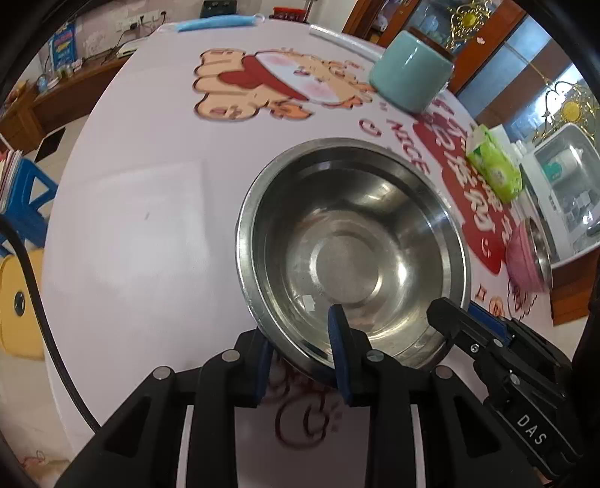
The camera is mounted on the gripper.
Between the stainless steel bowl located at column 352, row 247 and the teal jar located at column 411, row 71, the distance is 28.5 cm.
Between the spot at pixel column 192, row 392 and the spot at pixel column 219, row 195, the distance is 12.6 cm.
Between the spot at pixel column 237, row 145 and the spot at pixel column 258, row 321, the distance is 14.5 cm.
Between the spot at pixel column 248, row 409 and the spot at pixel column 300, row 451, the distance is 4.6 cm.
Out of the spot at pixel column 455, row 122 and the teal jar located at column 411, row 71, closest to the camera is the teal jar located at column 411, row 71.
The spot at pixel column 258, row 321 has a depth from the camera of 9.0 cm.
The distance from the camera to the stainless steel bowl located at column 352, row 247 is 15.7 cm.
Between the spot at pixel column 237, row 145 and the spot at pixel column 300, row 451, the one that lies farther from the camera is the spot at pixel column 237, row 145.
